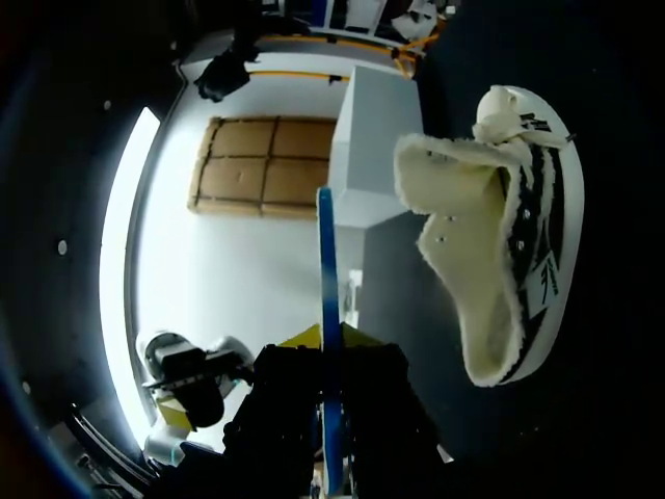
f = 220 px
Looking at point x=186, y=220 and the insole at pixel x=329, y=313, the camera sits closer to the insole at pixel x=329, y=313.
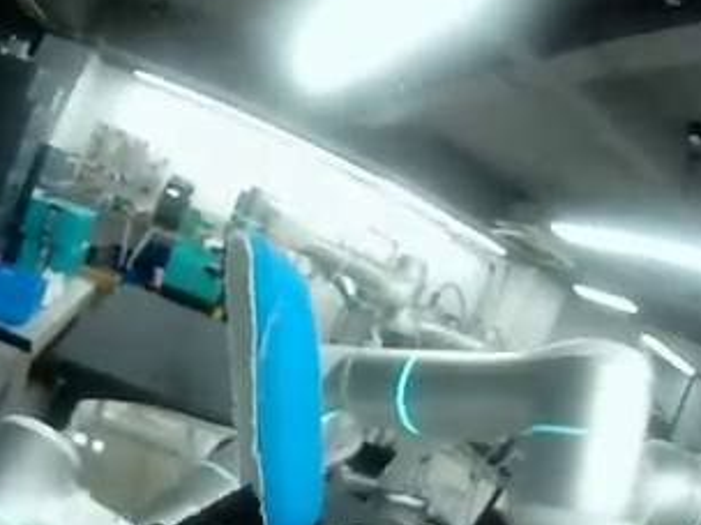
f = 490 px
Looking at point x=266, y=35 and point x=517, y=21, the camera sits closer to point x=517, y=21.
